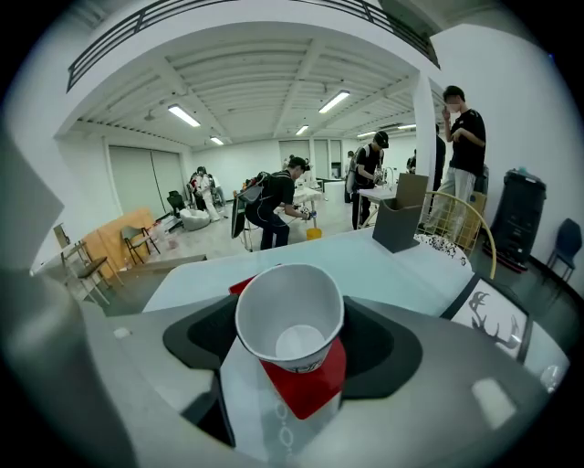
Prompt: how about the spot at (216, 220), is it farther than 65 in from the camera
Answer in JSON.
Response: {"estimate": true}

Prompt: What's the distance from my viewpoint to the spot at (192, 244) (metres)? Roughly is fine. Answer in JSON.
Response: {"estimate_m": 2.51}

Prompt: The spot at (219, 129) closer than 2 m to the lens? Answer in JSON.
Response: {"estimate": false}

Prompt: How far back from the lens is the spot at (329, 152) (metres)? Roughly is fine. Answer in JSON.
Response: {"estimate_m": 5.07}

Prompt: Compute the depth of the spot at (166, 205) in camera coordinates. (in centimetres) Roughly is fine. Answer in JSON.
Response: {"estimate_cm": 356}

